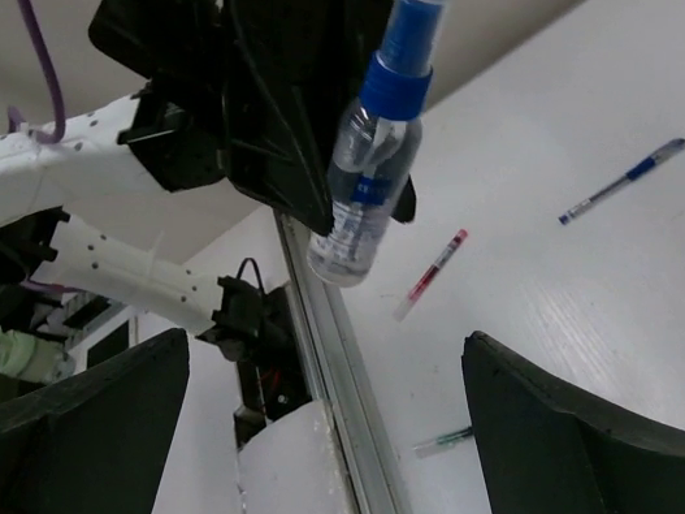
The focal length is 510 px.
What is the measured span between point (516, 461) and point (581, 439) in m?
0.031

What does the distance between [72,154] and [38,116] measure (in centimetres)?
42.6

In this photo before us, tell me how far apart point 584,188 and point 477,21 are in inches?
13.08

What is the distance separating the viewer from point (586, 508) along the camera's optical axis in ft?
0.235

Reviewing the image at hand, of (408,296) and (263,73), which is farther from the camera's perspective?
(408,296)

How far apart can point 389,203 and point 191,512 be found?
0.636 metres

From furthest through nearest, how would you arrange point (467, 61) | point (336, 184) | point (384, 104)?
point (467, 61), point (336, 184), point (384, 104)

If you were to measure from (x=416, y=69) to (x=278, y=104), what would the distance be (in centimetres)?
7.3

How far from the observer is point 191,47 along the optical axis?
0.984 ft

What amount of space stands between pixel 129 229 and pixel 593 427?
2.961 feet

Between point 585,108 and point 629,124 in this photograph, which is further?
point 585,108

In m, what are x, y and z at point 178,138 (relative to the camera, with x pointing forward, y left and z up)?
(0.346, 0.110, 0.080)

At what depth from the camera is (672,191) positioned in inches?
20.86

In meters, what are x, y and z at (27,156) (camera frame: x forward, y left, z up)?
(0.385, 0.238, 0.076)

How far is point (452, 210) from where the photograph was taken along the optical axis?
68.1 centimetres

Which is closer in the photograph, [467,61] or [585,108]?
[585,108]

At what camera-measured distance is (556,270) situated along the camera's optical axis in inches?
21.99

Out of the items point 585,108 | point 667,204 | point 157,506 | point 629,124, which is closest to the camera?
point 667,204

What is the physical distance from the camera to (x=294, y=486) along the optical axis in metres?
0.601

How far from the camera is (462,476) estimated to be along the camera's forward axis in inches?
19.89

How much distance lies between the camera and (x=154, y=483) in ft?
0.396

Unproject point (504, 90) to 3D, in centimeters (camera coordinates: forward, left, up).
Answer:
(73.5, -23.2, 23.8)

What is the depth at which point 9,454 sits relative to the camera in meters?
0.069
